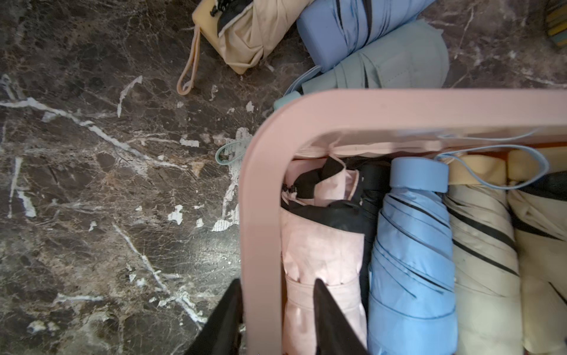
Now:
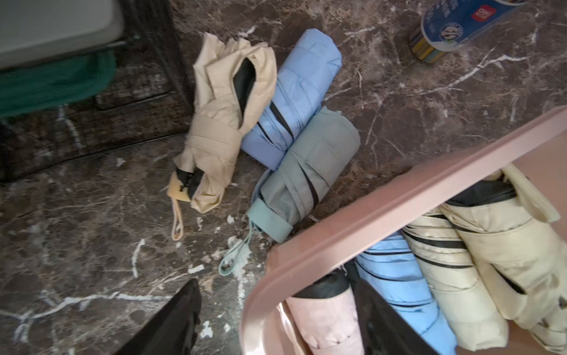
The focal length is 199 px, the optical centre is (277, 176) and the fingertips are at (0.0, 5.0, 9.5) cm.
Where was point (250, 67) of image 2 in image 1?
out of view
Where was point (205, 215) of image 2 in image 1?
[223, 87]
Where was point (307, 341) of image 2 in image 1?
[287, 271]
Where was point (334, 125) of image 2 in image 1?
[427, 42]
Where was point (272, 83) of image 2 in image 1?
out of view
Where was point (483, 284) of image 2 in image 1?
[520, 303]
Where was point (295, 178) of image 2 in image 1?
[352, 83]
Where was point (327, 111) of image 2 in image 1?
[425, 24]
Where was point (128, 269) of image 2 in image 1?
[113, 103]
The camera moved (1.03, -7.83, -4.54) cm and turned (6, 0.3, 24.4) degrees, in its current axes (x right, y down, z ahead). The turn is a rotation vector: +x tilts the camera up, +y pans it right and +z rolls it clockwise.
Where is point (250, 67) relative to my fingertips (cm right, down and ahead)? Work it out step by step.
Match in image 1: out of view, so can't triangulate
Estimated depth ~ 18.3 cm
Right of the camera ~ -2.4 cm
Down from the camera ~ -9.4 cm
From the fingertips = (right, down, depth) - fingertips = (-2.4, -9.4, 18.3) - (0.0, 5.0, 9.5) = (-2.4, -14.4, 8.8) cm
Would closing now pinch that exact spot? no
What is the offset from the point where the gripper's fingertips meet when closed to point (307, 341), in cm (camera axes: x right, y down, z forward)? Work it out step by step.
Match in image 1: (287, 271)
Lens distortion: small, but non-square pixels can throw off triangulation
Estimated depth ~ 20.1 cm
Right of the camera ~ 3.1 cm
Down from the camera ~ 15.6 cm
From the fingertips = (right, down, depth) - fingertips = (3.1, 15.6, 20.1) - (0.0, 5.0, 9.5) = (3.1, 10.6, 10.6) cm
Would closing now pinch that exact spot? no
